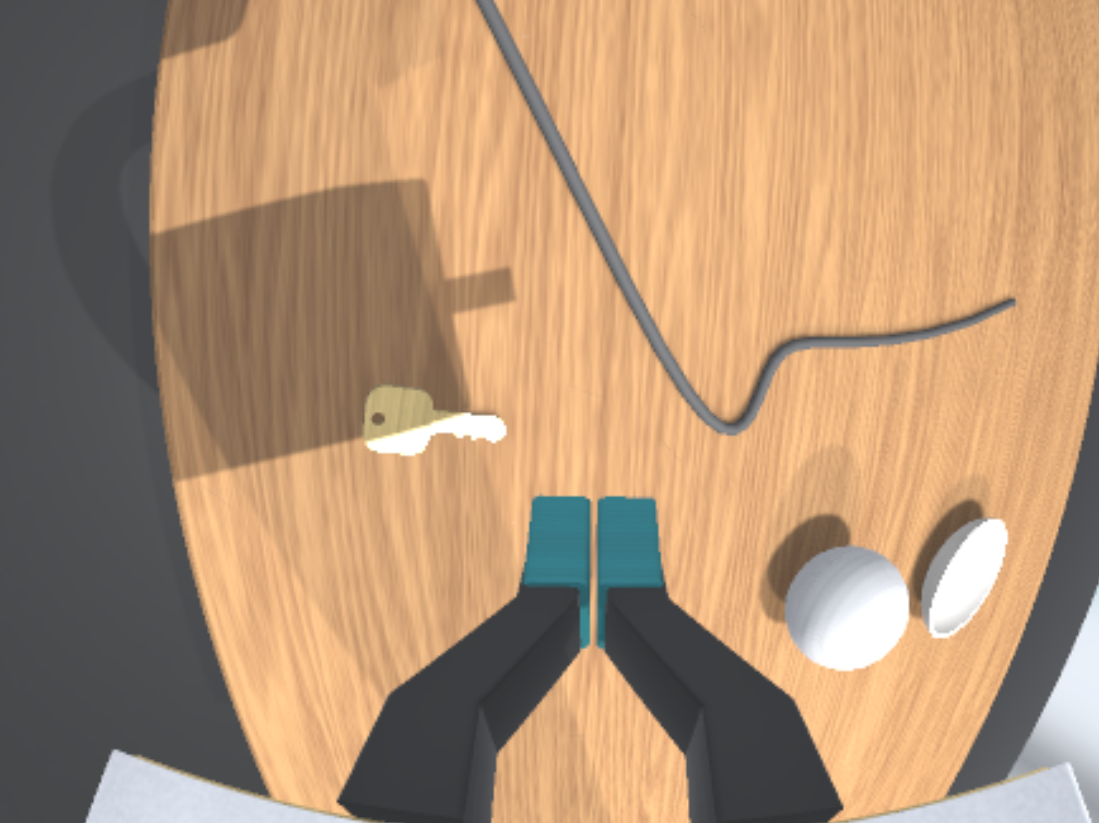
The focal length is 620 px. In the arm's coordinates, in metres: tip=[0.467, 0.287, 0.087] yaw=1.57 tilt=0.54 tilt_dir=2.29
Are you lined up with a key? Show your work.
Key: at (419, 421)
Where the gripper would land: (471, 397)
Offset right in the picture ≈ -0.017 m
Offset up in the picture ≈ -0.005 m
Picture right, in the arm's axes = (cos(yaw), sin(yaw)) = (cos(1.57), sin(1.57)) = (0.001, 1.000)
Picture up, in the arm's axes = (-sin(yaw), cos(yaw)) = (-1.000, 0.001)
Move = offset right × picture right + offset up × picture up = -0.017 × (0.001, 1.000) + (-0.005) × (-1.000, 0.001) = (0.005, -0.017) m
Target = tip + move = (0.467, 0.287) + (0.005, -0.017) = (0.472, 0.270) m
Length of the move = √(0.005² + (-0.017)²) = 0.018 m
Lined up (within 0.02 m)? 0.018 < 0.02, so yes
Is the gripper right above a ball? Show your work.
Ball: at (847, 609)
Where the gripper would land: (471, 397)
Offset right in the picture ≈ 0.134 m
Offset up in the picture ≈ -0.092 m
Picture right, in the arm's axes = (cos(yaw), sin(yaw)) = (cos(1.57), sin(1.57)) = (0.001, 1.000)
Picture up, in the arm's axes = (-sin(yaw), cos(yaw)) = (-1.000, 0.001)
Move = offset right × picture right + offset up × picture up = 0.134 × (0.001, 1.000) + (-0.092) × (-1.000, 0.001) = (0.092, 0.134) m
Target = tip + move = (0.467, 0.287) + (0.092, 0.134) = (0.559, 0.421) m
Length of the move = √(0.092² + 0.134²) = 0.163 m
Lined up (within 0.02 m)? 0.163 ≥ 0.02, so no
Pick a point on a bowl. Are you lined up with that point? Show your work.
Bowl: at (963, 576)
Where the gripper would land: (471, 397)
Offset right in the picture ≈ 0.304 m
Offset up in the picture ≈ -0.154 m
Picture right, in the arm's axes = (cos(yaw), sin(yaw)) = (cos(1.57), sin(1.57)) = (0.001, 1.000)
Picture up, in the arm's axes = (-sin(yaw), cos(yaw)) = (-1.000, 0.001)
Move = offset right × picture right + offset up × picture up = 0.304 × (0.001, 1.000) + (-0.154) × (-1.000, 0.001) = (0.154, 0.304) m
Target = tip + move = (0.467, 0.287) + (0.154, 0.304) = (0.621, 0.591) m
Length of the move = √(0.154² + 0.304²) = 0.341 m
Lined up (within 0.02 m)? 0.341 ≥ 0.02, so no
